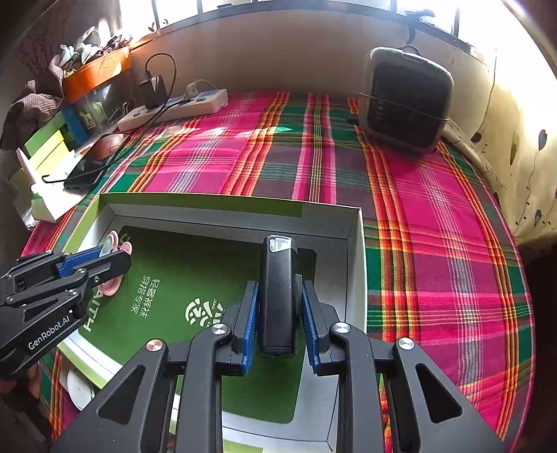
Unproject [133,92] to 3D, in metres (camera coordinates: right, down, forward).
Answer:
(-0.436, -0.427, 0.430)

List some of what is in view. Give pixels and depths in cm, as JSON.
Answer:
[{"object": "slim black rectangular lighter-like bar", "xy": [279, 296], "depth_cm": 10.6}]

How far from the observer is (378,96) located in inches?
7.79

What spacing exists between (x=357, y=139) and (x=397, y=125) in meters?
0.060

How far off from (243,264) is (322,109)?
299 mm

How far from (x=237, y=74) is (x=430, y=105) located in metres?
0.402

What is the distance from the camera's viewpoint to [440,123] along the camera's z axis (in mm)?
180

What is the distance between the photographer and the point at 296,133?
251mm

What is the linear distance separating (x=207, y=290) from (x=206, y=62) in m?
0.508

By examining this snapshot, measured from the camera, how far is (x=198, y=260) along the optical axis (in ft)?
0.501

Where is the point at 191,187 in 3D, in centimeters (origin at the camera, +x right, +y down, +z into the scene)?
(-8.8, -4.7, 20.4)

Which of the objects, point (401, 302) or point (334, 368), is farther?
point (401, 302)

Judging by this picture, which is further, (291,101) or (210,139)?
(291,101)

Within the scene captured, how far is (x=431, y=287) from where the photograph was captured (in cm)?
13.0

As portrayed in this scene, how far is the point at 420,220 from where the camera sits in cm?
16.8

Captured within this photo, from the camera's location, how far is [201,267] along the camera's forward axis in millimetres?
149

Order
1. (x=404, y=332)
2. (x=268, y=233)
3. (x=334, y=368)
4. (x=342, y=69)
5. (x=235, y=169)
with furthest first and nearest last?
1. (x=342, y=69)
2. (x=235, y=169)
3. (x=268, y=233)
4. (x=404, y=332)
5. (x=334, y=368)

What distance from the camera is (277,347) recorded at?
0.300 ft
